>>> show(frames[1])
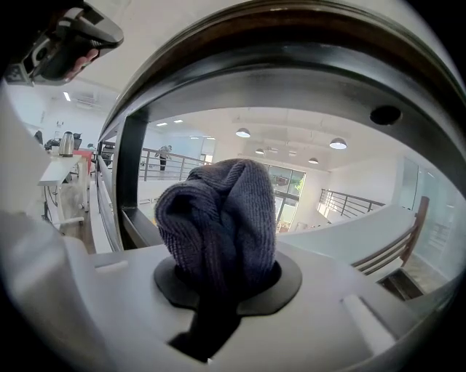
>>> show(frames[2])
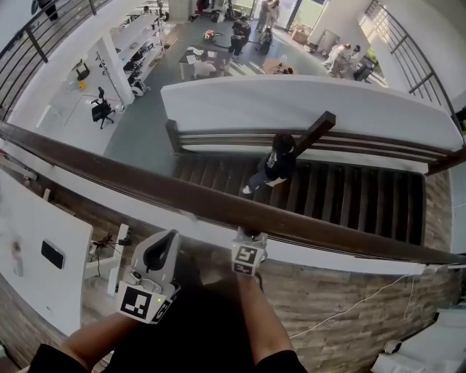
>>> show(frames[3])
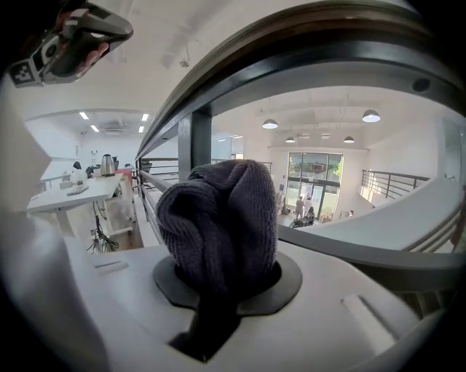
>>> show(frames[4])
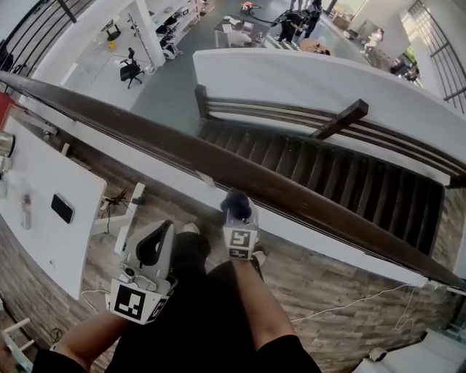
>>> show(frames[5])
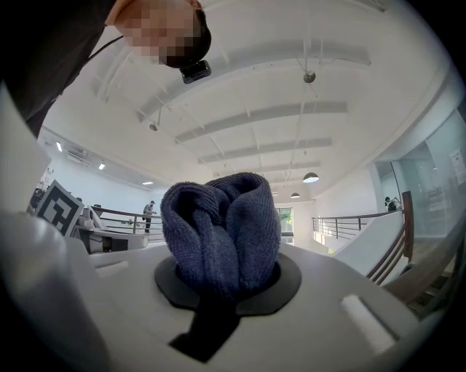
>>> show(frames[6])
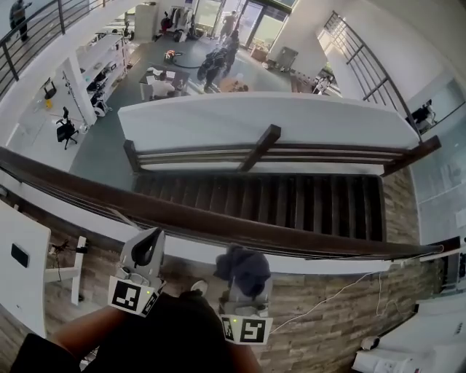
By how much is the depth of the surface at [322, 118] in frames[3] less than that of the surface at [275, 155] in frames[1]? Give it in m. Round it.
1.9

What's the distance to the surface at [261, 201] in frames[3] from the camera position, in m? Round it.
0.1

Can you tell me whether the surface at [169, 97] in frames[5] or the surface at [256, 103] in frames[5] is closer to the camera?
surface at [169, 97] in frames[5]

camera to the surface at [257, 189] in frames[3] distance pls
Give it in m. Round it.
0.1

